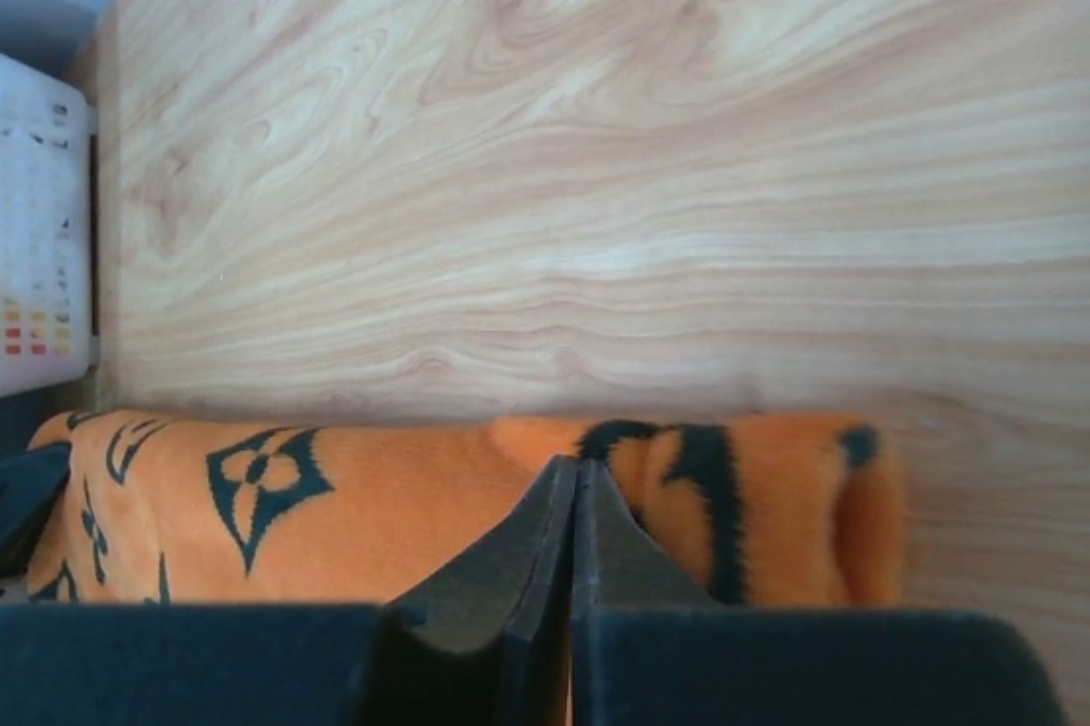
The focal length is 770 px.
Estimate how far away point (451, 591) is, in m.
0.084
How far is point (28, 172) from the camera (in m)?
0.477
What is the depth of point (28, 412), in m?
0.611
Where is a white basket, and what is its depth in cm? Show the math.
Pixel: (38, 117)
Endpoints: (40, 73), (40, 386)
Apparent size = 386 - 73 = 313 px
Real size: about 20.2 cm
Depth = focal length * real size / apparent size = 770 * 20.2 / 313 = 49.7 cm
